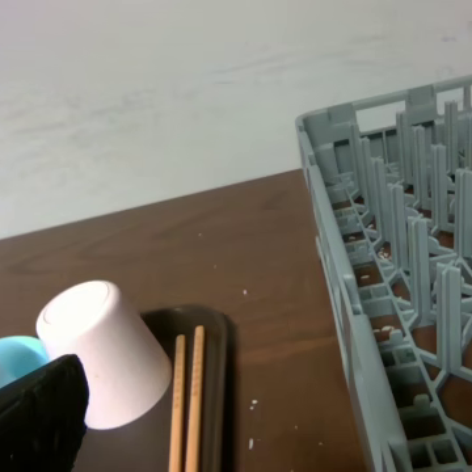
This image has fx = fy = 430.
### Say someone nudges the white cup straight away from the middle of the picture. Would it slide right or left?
left

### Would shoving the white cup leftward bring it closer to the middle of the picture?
no

